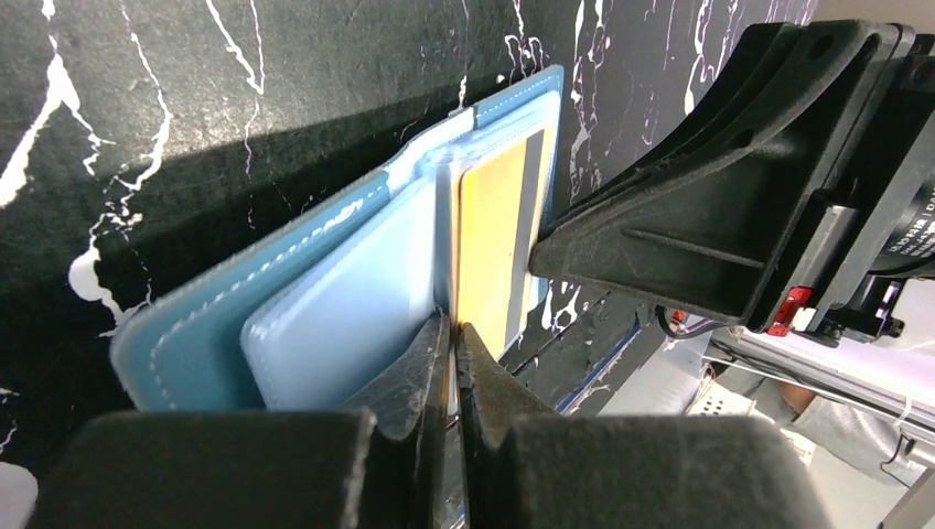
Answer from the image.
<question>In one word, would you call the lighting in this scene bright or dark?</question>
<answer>Bright</answer>
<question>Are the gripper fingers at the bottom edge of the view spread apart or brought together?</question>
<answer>Nearly closed, tips together</answer>
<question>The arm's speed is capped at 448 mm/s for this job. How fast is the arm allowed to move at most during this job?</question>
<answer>448 mm/s</answer>
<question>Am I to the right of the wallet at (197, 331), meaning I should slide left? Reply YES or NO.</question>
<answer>YES</answer>
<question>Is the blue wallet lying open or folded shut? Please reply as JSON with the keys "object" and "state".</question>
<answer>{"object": "blue wallet", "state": "open"}</answer>
